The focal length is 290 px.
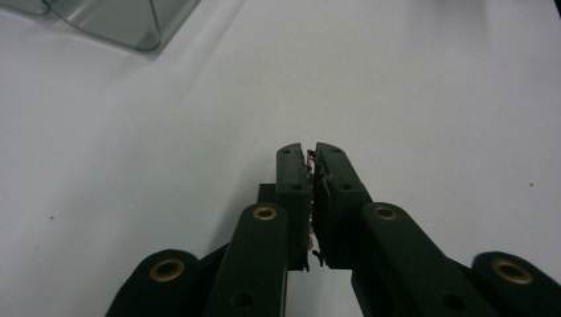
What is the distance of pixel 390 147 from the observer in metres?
0.145

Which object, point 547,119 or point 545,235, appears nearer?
point 545,235

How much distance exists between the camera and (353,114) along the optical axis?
15.2 cm

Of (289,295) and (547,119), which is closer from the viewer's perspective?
(289,295)

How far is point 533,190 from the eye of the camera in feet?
0.475

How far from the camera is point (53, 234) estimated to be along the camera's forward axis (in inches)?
4.18

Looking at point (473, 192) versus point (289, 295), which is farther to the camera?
point (473, 192)

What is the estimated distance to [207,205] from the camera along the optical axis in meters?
0.119

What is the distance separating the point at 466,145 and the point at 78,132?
0.625ft

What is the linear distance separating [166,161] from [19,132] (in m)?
0.064

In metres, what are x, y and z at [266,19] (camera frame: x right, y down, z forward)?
(-0.009, -0.087, 0.178)

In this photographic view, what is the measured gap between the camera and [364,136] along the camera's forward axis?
146 mm

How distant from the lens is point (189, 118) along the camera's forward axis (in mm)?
137

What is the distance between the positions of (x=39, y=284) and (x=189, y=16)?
0.149 m

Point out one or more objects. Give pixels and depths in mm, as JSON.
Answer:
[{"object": "divided box", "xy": [125, 25], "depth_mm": 150}]

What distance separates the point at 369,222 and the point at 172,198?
84 millimetres

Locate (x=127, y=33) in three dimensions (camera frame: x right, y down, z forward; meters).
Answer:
(-0.080, -0.066, 0.149)

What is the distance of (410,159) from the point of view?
143 millimetres
